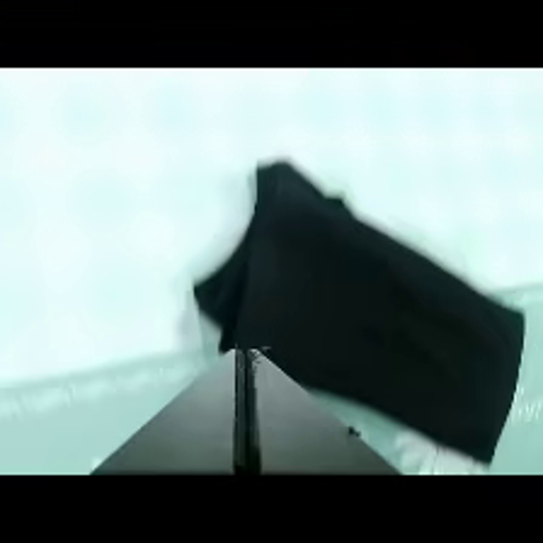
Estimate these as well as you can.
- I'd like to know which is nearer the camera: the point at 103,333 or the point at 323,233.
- the point at 103,333
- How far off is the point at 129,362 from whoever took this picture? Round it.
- 46 cm
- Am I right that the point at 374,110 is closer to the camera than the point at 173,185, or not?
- no
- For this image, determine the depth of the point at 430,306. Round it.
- 57 cm
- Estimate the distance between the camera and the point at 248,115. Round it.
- 55 cm
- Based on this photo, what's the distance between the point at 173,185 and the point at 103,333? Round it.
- 14 cm
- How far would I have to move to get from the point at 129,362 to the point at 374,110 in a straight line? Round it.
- 36 cm
